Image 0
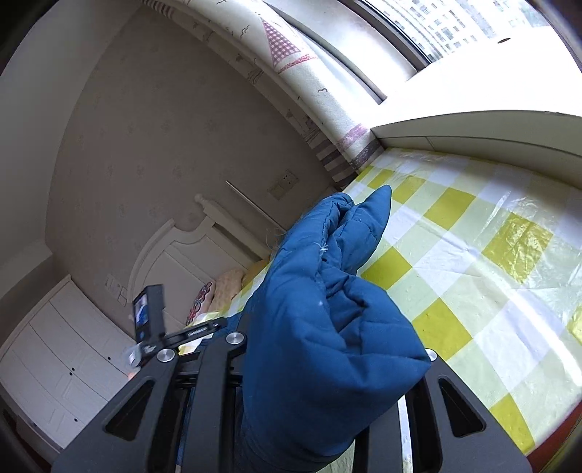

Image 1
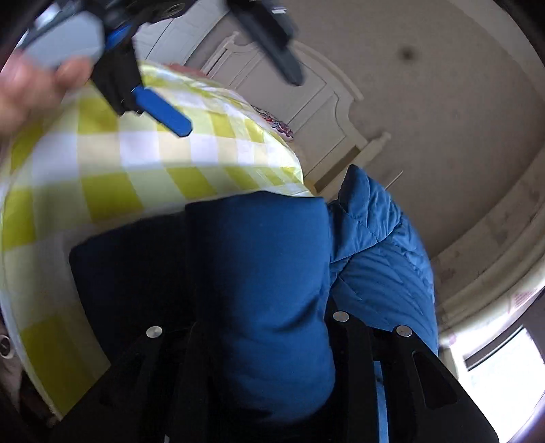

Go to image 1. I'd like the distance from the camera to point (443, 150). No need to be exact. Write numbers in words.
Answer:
ninety-one centimetres
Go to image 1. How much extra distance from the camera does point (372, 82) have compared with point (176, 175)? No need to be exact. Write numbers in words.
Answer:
seventy-six centimetres
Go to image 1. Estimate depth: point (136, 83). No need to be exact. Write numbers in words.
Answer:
twelve centimetres
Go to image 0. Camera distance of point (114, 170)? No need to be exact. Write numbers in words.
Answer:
one hundred twenty-two centimetres
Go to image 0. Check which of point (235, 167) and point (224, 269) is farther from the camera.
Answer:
point (224, 269)
